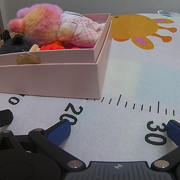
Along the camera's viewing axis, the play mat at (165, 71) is 22 cm out.
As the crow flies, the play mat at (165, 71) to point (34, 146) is 22 cm.
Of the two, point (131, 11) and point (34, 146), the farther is point (131, 11).
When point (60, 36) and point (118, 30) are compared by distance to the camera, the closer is point (60, 36).
